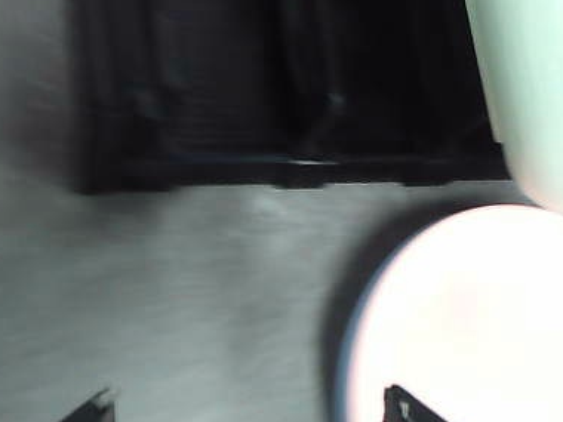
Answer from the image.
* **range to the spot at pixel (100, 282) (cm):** 27.7
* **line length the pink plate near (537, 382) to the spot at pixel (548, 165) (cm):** 14.8
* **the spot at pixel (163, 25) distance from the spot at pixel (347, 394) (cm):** 18.3
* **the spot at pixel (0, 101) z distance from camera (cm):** 28.4
